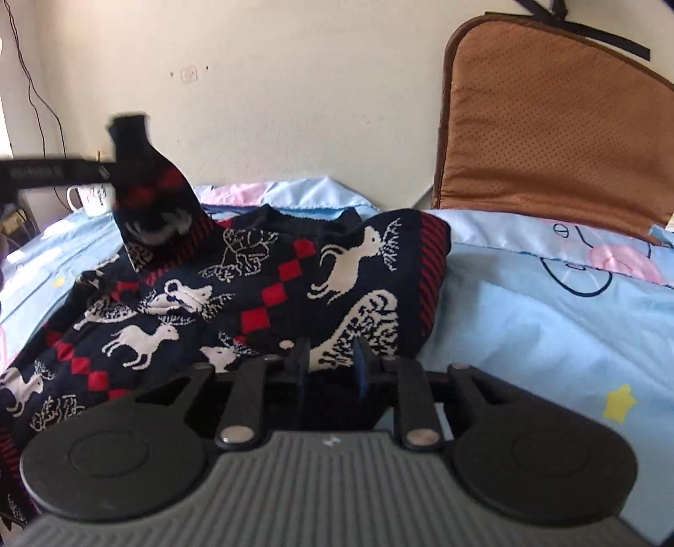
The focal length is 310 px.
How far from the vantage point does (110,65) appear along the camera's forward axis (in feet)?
1.24

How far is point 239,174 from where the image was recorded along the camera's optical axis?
0.44m

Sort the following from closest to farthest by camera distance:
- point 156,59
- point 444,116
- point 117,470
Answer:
point 117,470, point 444,116, point 156,59

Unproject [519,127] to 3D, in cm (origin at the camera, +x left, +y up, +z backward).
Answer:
(-18.8, 14.8, -25.1)

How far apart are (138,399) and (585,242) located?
38.9 cm

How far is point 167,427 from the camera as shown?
0.179 ft

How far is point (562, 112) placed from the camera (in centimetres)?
22.0

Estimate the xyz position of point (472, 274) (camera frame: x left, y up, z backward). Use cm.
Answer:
(-11.9, -0.1, -24.9)

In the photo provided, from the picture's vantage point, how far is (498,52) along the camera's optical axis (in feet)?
0.70

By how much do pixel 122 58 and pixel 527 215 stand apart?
0.69 metres

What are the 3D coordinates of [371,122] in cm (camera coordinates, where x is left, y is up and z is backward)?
(-4.3, 17.5, -32.9)

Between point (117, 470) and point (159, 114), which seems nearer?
point (117, 470)

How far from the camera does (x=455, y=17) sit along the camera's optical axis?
0.22 meters

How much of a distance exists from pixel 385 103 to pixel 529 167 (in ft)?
0.57

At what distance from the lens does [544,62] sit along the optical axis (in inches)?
7.88

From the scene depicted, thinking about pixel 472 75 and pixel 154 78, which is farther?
pixel 154 78

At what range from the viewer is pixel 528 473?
4.1cm

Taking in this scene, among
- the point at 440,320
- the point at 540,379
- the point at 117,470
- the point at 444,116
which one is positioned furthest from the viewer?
the point at 444,116

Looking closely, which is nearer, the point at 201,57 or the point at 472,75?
the point at 472,75

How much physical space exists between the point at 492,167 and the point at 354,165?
0.17 metres

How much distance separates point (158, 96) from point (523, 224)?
563mm

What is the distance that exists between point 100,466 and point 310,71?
1.279 ft

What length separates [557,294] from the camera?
21.3 centimetres
